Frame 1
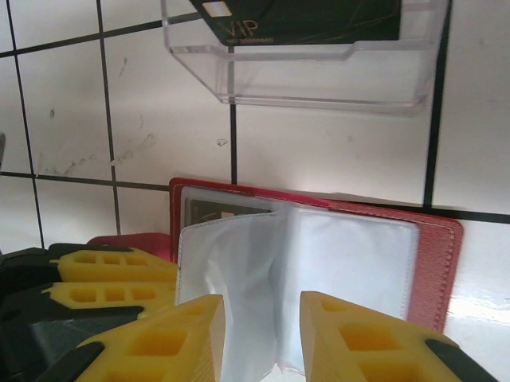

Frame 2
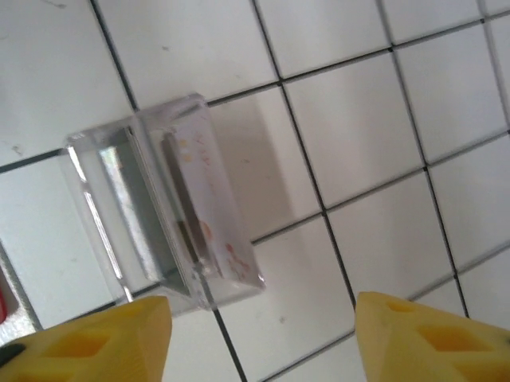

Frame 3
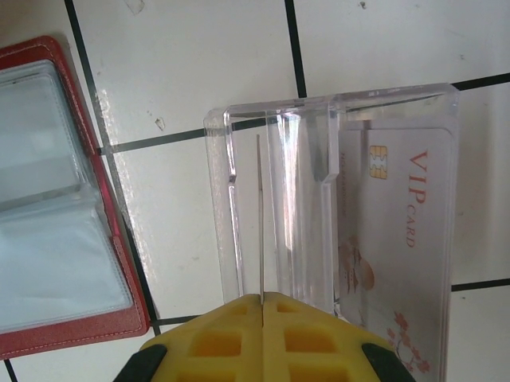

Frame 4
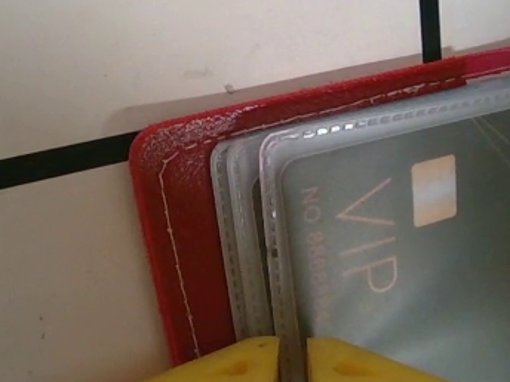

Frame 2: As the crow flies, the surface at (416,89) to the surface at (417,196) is 0.088 metres.
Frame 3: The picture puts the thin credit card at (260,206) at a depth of 0.157 metres.
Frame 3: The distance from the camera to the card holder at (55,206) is 0.162 metres.
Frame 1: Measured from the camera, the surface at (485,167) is 0.129 metres away.
